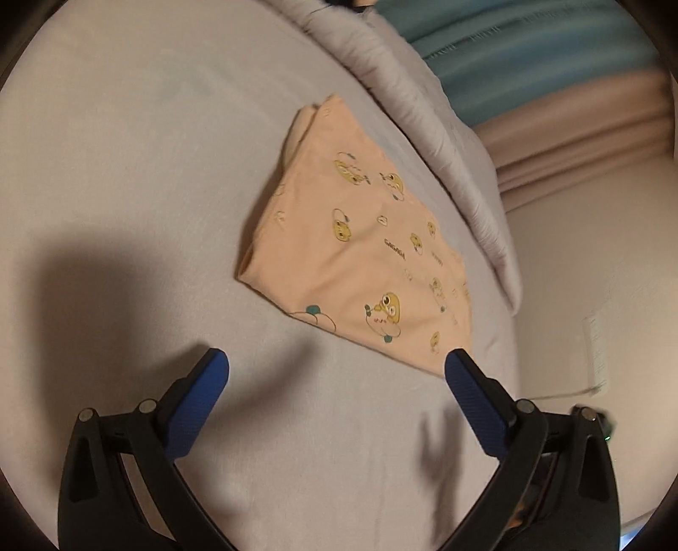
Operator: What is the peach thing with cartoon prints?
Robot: It is a folded piece of cloth, possibly a garment.
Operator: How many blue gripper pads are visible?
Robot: There are two blue gripper pads.
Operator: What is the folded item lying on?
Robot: a pale, sheet-like fabric surface
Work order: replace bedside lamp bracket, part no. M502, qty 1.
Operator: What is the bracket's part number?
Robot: The bracket's part number is M502.
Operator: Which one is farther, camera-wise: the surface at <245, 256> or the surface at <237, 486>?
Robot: The surface at <245, 256>.
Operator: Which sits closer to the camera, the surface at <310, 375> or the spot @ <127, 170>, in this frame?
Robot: The spot @ <127, 170>.
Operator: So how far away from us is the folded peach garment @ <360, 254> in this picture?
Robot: 19.1 cm.
